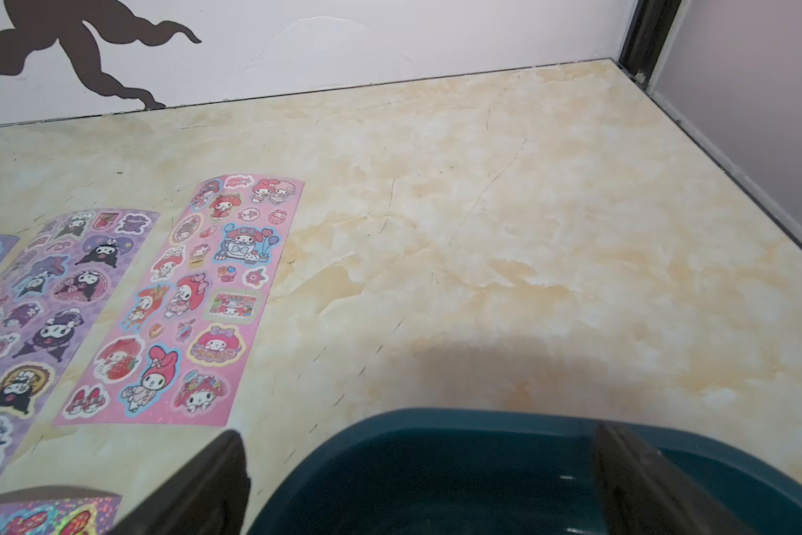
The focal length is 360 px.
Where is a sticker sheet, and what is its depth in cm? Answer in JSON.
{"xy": [166, 368], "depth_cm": 19.2}
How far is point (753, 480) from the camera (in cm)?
10.0
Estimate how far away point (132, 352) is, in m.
0.20
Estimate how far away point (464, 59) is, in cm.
41.6
